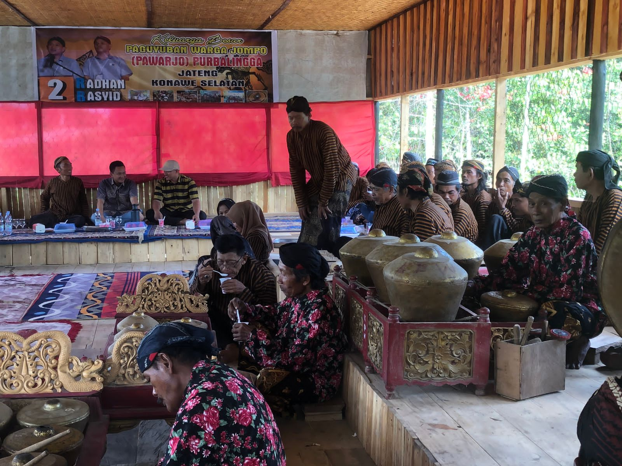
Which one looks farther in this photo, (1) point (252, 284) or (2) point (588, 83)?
(2) point (588, 83)

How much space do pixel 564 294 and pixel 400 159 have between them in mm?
6642

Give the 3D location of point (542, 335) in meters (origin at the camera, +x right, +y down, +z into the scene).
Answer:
(0.94, 0.42, 2.47)

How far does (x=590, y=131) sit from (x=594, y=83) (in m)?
0.40

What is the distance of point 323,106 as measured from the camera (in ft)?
32.5

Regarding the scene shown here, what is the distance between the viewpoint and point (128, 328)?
271cm

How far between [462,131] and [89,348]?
5.99 metres

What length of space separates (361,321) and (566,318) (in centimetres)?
90

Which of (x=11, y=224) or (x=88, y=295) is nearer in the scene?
(x=88, y=295)

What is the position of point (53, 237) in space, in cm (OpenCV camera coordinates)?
(-284, 5, 668)

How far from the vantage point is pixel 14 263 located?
6.68 meters

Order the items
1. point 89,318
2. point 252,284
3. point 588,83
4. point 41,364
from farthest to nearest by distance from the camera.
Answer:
point 588,83 > point 89,318 > point 252,284 > point 41,364

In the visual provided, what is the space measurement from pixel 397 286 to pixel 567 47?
378 centimetres

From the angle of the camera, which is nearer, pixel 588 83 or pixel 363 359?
pixel 363 359

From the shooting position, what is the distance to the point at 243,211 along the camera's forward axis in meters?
4.79

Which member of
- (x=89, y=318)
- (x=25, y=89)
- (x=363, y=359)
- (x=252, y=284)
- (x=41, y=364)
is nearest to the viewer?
(x=41, y=364)

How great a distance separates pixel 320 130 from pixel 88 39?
6053 millimetres

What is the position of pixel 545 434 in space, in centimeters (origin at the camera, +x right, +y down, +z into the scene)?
(82, 71, 212)

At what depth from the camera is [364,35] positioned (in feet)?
32.6

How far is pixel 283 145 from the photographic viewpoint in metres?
9.88

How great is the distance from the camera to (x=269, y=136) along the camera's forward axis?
9844 mm

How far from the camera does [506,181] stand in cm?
561

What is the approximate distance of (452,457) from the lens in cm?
196
